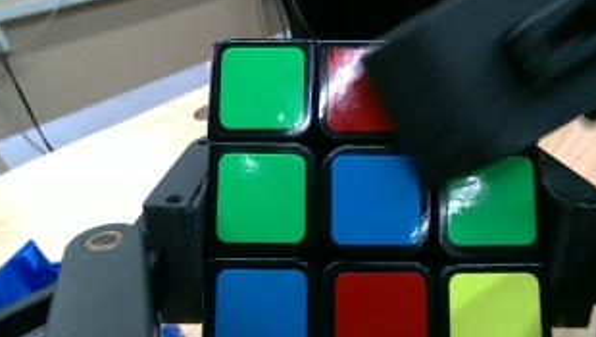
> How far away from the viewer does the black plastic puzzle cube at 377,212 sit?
74 mm
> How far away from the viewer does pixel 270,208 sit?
75 mm
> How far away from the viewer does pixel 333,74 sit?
76 mm
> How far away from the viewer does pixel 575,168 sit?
301 mm
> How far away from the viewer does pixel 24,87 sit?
1376 mm
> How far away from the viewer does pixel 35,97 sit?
1405 mm
